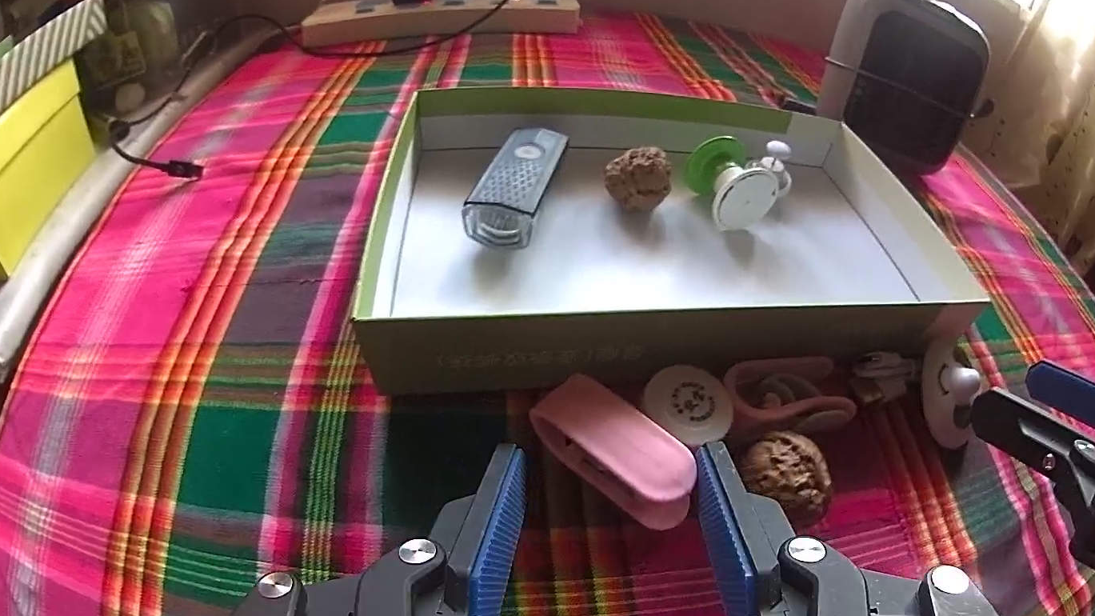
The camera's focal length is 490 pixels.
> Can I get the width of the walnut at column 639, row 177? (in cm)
About 2.8 centimeters across.
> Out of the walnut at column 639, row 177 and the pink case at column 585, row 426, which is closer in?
The pink case, I think.
